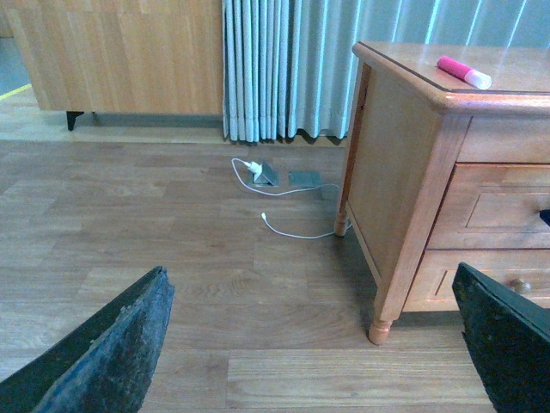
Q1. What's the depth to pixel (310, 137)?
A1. Approximately 158.1 centimetres.

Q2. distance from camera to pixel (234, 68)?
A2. Approximately 128.7 centimetres.

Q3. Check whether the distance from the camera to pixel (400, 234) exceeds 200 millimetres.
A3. Yes.

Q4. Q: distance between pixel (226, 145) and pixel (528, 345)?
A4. Approximately 144.3 centimetres.

